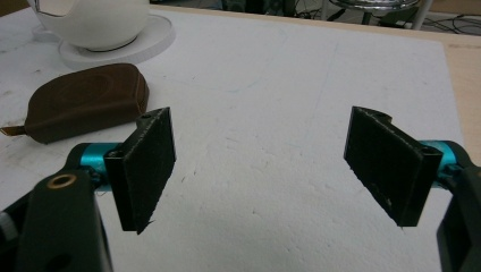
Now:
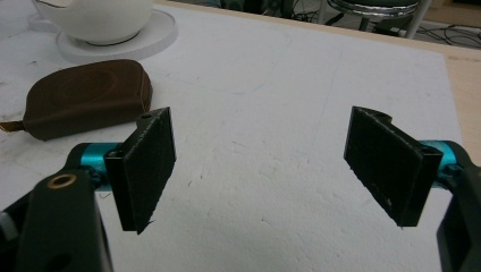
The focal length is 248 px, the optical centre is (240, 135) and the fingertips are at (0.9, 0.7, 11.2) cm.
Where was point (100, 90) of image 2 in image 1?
[98, 93]
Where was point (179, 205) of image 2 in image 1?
[173, 201]
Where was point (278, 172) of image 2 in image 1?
[270, 166]
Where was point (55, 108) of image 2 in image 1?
[54, 112]
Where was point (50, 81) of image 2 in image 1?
[50, 87]
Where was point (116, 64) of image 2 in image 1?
[112, 67]
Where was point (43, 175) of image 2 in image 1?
[44, 175]
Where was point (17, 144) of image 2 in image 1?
[20, 148]
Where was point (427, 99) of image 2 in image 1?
[424, 87]
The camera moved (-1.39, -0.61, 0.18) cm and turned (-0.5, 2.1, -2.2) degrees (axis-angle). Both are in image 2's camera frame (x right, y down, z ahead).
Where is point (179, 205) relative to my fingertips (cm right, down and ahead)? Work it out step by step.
In image 1: (173, 201)
Lens distortion: small
Without the rotation = (173, 201) rotated by (0.5, -2.1, 2.2) degrees = (161, 197)
Shift in x = 161 − 179 = -18 px
Pixels from centre = 161 − 240 = -79 px
Depth = (focal length × move right − pixels from centre × move ahead) / shift = (248 × (-1.39) − (-79) × 0.18) / (-18) = (-344.72 − (-14.22)) / (-18) = -330.5 / (-18) = 18.4 cm
Right of the camera = (x − centre x) × depth / focal length = (179 − 240) × 18.4 / 248 = -4.5 cm
Down from the camera = (y − centre y) × depth / focal length = (205 − 135) × 18.4 / 248 = 5.2 cm
Offset = (right, down, depth) − fingertips = (-4.5, 5.2, 18.4) − (0.9, 0.7, 11.2) = (-5.4, 4.5, 7.2) cm
Is that point where the fingertips would close? no
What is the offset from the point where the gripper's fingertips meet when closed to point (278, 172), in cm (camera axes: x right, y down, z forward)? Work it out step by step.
In image 1: (270, 166)
Lens distortion: small
Without the rotation = (270, 166) rotated by (0.5, -2.1, 2.2) degrees = (260, 165)
Shift in x = 260 − 278 = -18 px
Pixels from centre = 260 − 240 = 20 px
Depth = (focal length × move right − pixels from centre × move ahead) / shift = (248 × (-1.39) − 20 × 0.18) / (-18) = (-344.72 − 3.6) / (-18) = -348.32 / (-18) = 19.4 cm
Right of the camera = (x − centre x) × depth / focal length = (278 − 240) × 19.4 / 248 = 3.0 cm
Down from the camera = (y − centre y) × depth / focal length = (172 − 135) × 19.4 / 248 = 2.9 cm
Offset = (right, down, depth) − fingertips = (3.0, 2.9, 19.4) − (0.9, 0.7, 11.2) = (2.1, 2.2, 8.2) cm
Is that point where the fingertips would close? no
